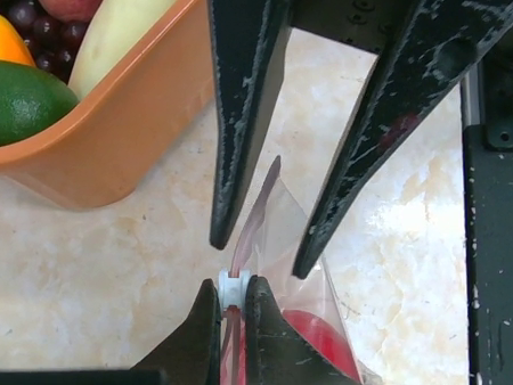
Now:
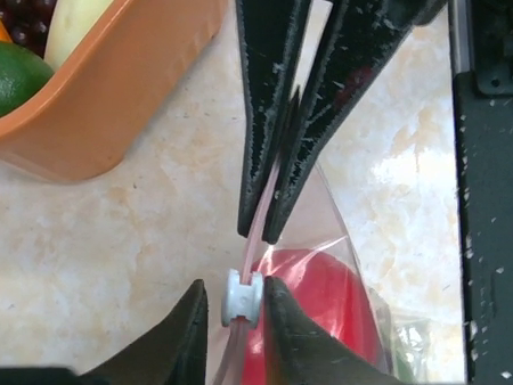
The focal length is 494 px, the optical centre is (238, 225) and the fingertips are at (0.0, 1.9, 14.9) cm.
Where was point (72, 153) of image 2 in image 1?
[86, 180]
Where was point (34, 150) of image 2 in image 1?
[50, 174]
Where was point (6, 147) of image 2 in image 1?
[24, 169]
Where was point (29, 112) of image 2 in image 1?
[53, 135]
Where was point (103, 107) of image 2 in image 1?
[123, 136]
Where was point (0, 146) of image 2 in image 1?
[19, 167]
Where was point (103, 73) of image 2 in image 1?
[126, 103]
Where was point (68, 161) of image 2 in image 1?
[82, 187]
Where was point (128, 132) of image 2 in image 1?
[142, 164]
